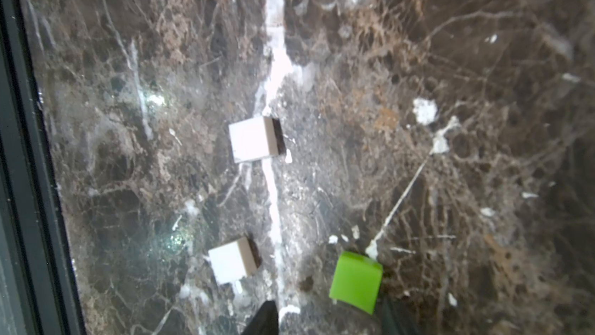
Where's the small green cap at pixel (357, 280) relative to you, gripper frame, all three ways in millimeters? 10 mm right, 11 mm up, 5 mm forward
